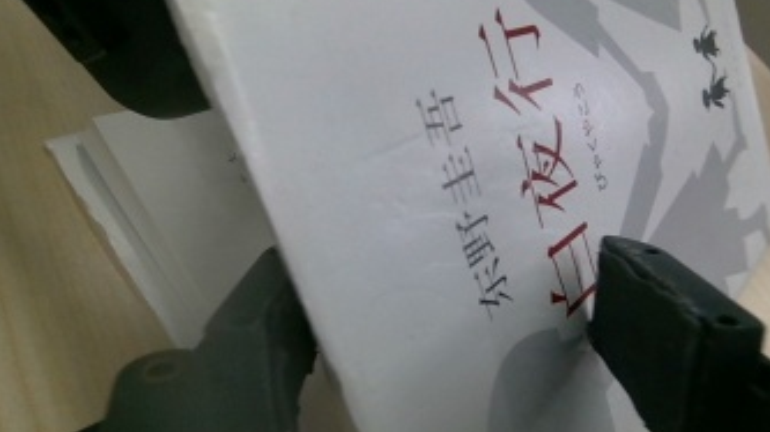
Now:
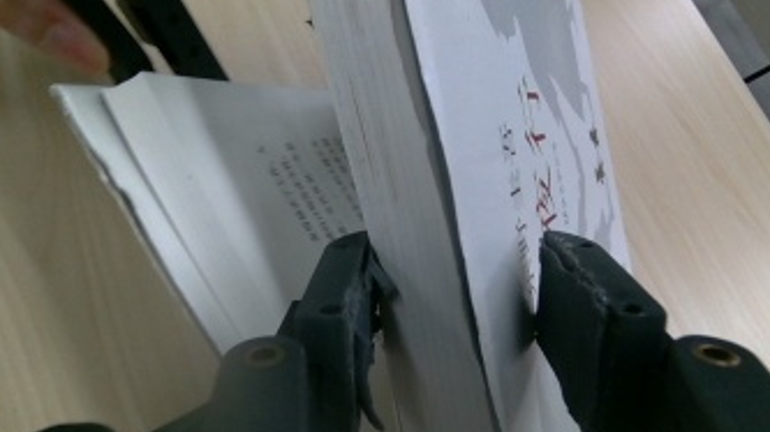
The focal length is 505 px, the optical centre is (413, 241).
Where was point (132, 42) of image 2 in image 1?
moved
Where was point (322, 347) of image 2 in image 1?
on the gripper
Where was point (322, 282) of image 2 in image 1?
on the gripper
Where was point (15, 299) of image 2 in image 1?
out of view
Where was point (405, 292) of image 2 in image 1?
moved
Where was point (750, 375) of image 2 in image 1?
on the gripper
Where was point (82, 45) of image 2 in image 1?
moved
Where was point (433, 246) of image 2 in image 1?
moved
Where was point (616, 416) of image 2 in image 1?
on the gripper
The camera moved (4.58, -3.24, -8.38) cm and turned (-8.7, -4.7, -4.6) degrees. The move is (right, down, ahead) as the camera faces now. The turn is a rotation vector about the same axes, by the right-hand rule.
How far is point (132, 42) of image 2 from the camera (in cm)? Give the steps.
In image 1: it moved, so can't triangulate
Estimated depth ~ 14.4 cm
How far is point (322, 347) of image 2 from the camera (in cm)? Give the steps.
In image 1: it moves with the camera, so can't triangulate
Estimated depth ~ 7.3 cm
